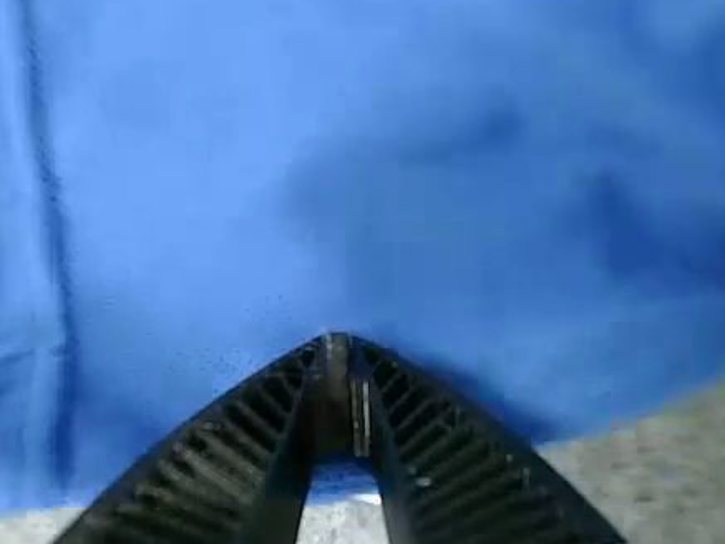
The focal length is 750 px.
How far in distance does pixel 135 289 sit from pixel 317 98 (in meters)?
0.047

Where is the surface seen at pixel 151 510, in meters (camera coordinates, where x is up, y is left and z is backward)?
(-0.027, 0.024, -0.089)

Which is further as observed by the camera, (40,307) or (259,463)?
(40,307)

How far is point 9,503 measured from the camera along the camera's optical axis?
0.142m

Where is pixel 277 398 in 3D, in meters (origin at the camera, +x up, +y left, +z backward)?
(-0.019, 0.012, -0.113)

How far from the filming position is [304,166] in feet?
0.426

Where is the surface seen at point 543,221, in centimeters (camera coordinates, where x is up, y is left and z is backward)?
(0.9, -3.0, -12.6)

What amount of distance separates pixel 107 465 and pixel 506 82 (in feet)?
0.326

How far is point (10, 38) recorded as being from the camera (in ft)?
0.426

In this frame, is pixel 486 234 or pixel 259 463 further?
pixel 486 234

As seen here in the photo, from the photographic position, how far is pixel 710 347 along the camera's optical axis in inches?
4.80

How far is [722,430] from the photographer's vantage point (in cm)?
14.6

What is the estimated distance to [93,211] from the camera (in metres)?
0.135

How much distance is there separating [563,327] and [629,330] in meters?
0.011

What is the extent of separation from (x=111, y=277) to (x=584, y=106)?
0.287ft

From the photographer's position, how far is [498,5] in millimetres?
123

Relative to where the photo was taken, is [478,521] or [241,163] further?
[241,163]

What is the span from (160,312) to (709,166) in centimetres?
9.7

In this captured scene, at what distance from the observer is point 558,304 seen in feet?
0.416

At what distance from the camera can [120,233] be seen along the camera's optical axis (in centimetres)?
13.5

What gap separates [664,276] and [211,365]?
8.0 cm
